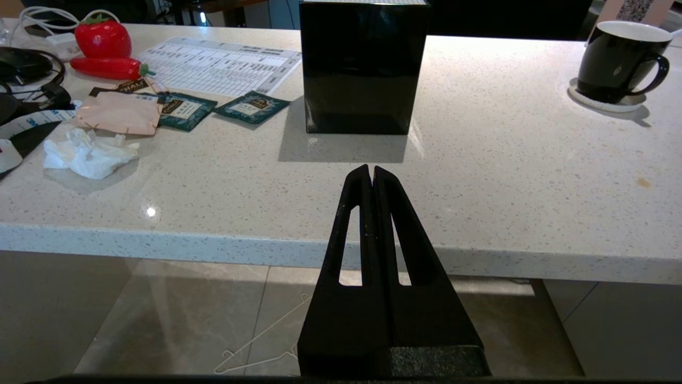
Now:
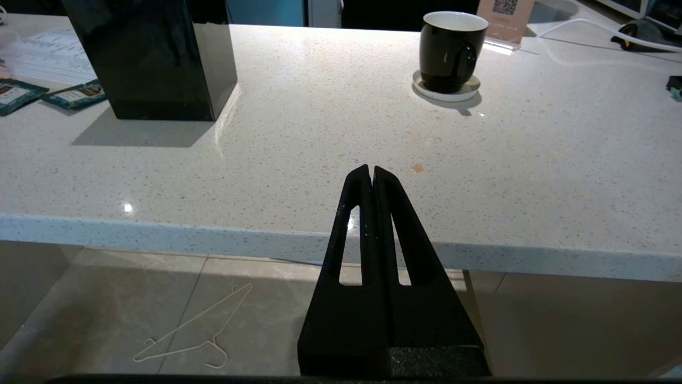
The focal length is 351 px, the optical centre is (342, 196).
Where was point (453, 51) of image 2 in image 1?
[631, 63]
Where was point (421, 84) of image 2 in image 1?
[582, 94]
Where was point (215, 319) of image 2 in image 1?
[290, 329]
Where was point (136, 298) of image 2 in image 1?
[205, 309]
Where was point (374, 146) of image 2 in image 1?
[582, 161]
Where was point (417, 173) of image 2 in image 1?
[646, 188]
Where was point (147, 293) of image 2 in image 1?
[216, 303]
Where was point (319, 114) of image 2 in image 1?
[504, 127]
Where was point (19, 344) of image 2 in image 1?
[95, 357]
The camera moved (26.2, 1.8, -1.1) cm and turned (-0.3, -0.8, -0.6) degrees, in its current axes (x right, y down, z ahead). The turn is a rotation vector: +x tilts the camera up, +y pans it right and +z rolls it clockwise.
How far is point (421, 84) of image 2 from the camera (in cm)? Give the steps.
In image 1: (582, 94)
Lens distortion: small
Corrected for the turn = (582, 94) rotated by (0.3, 0.8, 0.6) degrees = (591, 94)
Shift in x = 591 - 421 = 170 px
Pixels from centre = 591 - 342 = 249 px
Depth = (focal length × move right - pixels from centre × move ahead) / shift = (351 × 26.2 - 249 × (-1.1)) / 170 = (9196.2 - (-273.9)) / 170 = 9470.1 / 170 = 55.7 cm
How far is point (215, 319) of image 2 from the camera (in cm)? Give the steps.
In image 1: (290, 329)
Lens distortion: small
Corrected for the turn = (290, 329) rotated by (0.3, 0.8, 0.6) degrees = (294, 326)
Shift in x = 294 - 215 = 79 px
Pixels from centre = 294 - 342 = -48 px
Depth = (focal length × move right - pixels from centre × move ahead) / shift = (351 × 26.2 - (-48) × (-1.1)) / 79 = (9196.2 - 52.8) / 79 = 9143.4 / 79 = 115.7 cm
